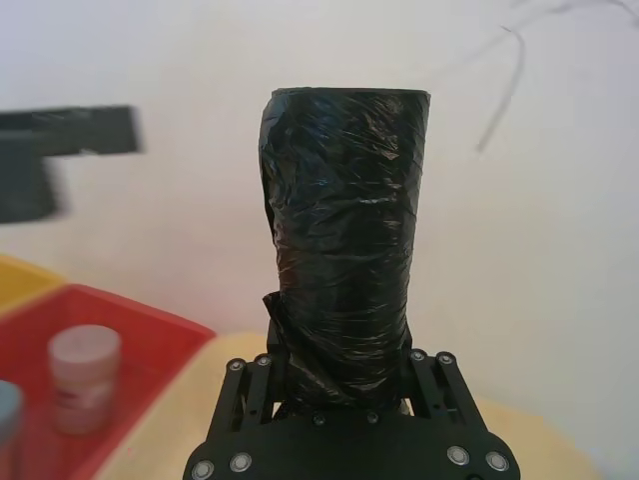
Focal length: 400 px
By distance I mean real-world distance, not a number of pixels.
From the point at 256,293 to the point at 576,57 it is 40.5 cm.
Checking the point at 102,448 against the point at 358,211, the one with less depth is the point at 358,211.
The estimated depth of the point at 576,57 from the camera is 35.5 cm.
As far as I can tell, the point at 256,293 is 47.4 cm from the camera.
